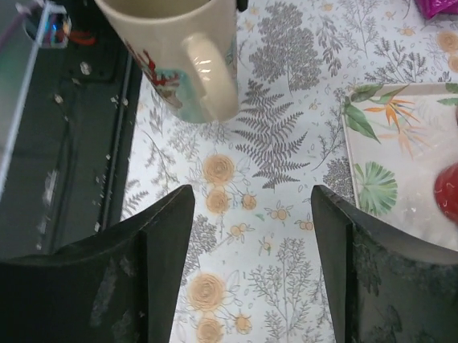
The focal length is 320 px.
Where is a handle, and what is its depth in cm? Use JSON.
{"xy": [219, 98], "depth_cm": 19.2}
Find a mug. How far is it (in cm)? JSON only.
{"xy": [178, 33], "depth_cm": 19.1}
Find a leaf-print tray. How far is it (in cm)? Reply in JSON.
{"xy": [403, 134], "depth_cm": 43.2}
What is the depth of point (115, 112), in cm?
41.9
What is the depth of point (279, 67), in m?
0.455
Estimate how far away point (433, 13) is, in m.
0.462
